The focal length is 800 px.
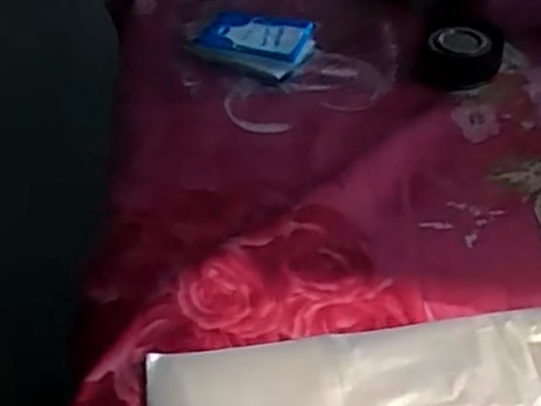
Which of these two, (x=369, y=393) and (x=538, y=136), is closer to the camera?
(x=369, y=393)

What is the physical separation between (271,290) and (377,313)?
65mm

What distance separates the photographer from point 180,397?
0.433 m

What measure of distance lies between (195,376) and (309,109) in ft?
0.791

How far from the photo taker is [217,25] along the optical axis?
66.7 centimetres

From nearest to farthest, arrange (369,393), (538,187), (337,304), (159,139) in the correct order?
1. (369,393)
2. (337,304)
3. (538,187)
4. (159,139)

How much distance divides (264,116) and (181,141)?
66 millimetres

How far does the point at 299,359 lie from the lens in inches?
17.61

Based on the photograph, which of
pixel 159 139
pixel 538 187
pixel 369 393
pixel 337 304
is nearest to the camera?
pixel 369 393

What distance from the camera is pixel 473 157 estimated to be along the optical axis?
0.557 m

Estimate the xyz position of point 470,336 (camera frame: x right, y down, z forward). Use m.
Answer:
(0.112, 0.075, 0.451)

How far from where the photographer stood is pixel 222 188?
21.74 inches

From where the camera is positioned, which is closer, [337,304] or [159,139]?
[337,304]

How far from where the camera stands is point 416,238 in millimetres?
511

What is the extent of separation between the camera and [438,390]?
42.9 cm

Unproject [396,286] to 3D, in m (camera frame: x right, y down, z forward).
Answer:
(0.076, 0.050, 0.482)

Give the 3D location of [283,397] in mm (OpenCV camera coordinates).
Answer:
(7, 102, 429)

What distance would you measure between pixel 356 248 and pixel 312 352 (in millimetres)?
83

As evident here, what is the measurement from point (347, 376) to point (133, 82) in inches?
13.67

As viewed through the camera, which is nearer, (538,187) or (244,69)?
(538,187)

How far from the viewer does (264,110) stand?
0.607 m

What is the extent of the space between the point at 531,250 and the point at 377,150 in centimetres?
12.5

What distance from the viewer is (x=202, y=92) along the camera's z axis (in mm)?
635
